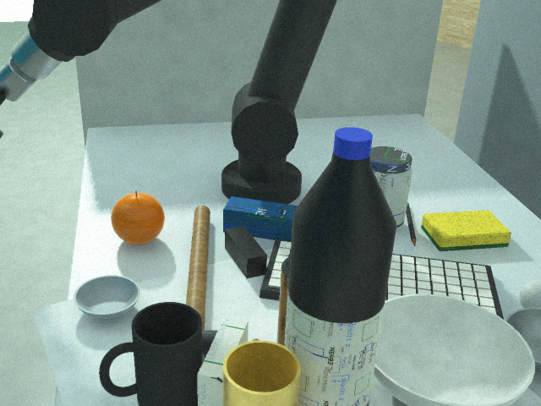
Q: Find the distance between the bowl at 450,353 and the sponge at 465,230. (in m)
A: 0.264
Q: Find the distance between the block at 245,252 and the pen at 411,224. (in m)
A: 0.288
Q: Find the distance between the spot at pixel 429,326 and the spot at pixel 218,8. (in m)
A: 0.784
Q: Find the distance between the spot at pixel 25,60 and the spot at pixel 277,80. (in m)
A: 0.370
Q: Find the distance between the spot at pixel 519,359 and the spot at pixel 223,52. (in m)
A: 0.855
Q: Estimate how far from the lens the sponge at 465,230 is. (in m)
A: 0.963
